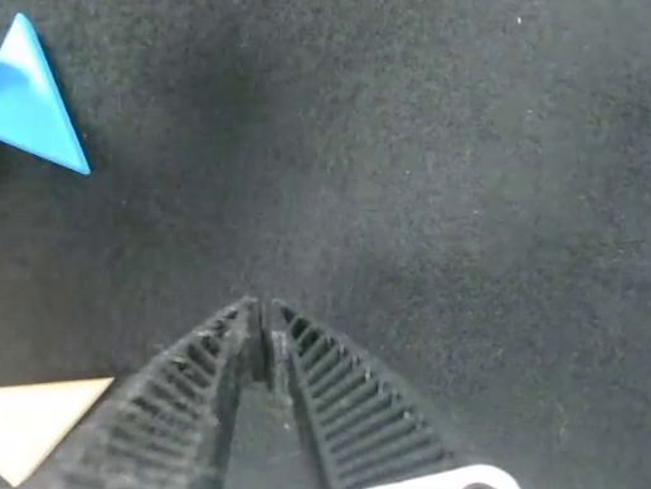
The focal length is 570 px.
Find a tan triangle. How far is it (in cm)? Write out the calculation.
Position in the image: (10, 421)
Endpoints: (13, 385), (22, 482)
Size in pixels = √((22 - 13)² + (482 - 385)²) = 97 px
Physical size ≈ 2.5 cm
Depth = focal length × physical size / size in pixels = 570 × 2.5 / 97 = 14.7 cm
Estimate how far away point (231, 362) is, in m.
0.111
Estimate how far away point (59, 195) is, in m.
0.159
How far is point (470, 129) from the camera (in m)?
0.168
